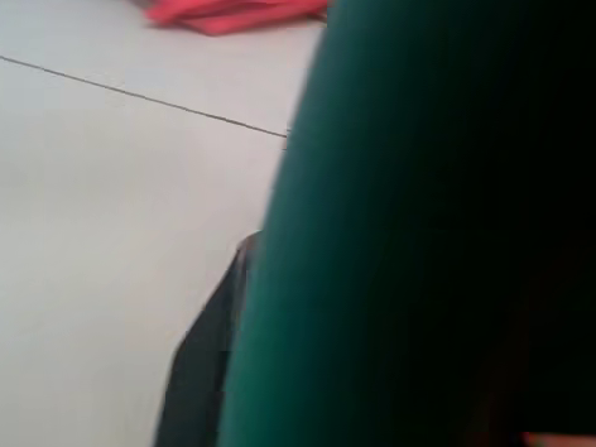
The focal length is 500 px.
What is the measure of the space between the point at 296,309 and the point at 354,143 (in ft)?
0.058

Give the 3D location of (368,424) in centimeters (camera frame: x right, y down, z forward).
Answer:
(0.9, 2.6, 6.4)

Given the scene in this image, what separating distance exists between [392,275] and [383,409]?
0.82 inches

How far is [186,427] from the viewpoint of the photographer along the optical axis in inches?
2.40

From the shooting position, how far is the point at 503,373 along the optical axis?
0.220 feet

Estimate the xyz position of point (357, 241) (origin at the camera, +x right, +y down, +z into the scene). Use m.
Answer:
(0.006, 0.002, 0.051)

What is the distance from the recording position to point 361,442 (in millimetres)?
65

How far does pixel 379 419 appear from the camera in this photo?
0.064 m

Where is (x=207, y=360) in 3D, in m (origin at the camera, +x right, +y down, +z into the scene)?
(-0.012, 0.019, 0.068)

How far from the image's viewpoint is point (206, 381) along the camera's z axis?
2.52 inches

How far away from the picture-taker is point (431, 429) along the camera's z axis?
0.209 feet

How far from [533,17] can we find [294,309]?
3.7cm

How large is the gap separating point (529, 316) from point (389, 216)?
3.1 cm

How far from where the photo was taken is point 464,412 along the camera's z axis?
0.208 ft

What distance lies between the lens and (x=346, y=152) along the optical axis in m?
0.047

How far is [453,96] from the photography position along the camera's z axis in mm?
49
